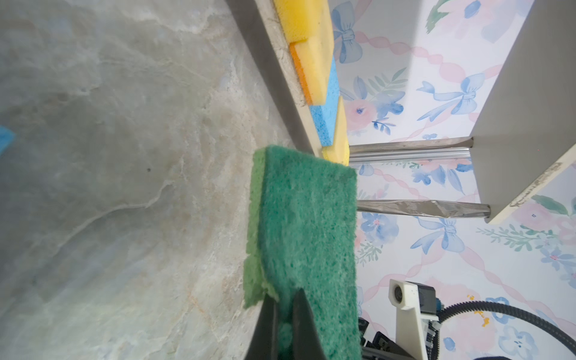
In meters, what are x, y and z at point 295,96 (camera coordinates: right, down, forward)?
(0.014, -0.099, 0.241)

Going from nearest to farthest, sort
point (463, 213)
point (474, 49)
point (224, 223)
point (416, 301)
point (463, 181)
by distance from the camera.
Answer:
point (224, 223) < point (416, 301) < point (463, 213) < point (474, 49) < point (463, 181)

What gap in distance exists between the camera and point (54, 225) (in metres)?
0.10

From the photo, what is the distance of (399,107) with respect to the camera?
2.225ft

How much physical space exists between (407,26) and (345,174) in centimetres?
57.6

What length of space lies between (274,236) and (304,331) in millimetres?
33

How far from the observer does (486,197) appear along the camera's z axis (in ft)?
1.29

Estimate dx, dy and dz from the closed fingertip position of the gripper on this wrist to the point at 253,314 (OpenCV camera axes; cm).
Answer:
(-3.7, 10.4, 16.3)

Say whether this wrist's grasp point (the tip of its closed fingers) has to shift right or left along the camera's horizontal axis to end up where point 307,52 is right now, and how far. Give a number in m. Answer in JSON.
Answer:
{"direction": "right", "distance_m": 0.025}

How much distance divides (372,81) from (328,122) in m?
0.45

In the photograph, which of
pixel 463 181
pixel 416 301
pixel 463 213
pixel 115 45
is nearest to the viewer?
pixel 115 45

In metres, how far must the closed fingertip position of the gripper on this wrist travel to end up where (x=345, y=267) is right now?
0.04

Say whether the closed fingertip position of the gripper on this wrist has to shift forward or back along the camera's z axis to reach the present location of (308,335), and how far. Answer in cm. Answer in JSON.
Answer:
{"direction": "back", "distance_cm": 2.9}

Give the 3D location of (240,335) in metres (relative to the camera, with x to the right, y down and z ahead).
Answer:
(-0.049, 0.163, 0.233)

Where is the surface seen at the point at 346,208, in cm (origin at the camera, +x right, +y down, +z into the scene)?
(3.2, 1.2, 10.4)

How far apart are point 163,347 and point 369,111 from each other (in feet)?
2.55

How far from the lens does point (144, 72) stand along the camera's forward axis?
0.452 ft

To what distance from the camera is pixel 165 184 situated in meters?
0.15

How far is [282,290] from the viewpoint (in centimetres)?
8.4

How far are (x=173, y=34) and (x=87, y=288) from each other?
6.74 inches

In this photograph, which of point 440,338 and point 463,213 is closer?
point 463,213

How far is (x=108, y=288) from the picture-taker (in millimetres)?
120

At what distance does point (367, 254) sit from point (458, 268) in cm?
27.0

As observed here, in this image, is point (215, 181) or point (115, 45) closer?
point (115, 45)

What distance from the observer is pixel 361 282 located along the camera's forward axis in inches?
28.98

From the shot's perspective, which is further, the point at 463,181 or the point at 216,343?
the point at 463,181

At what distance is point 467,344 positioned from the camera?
567 millimetres
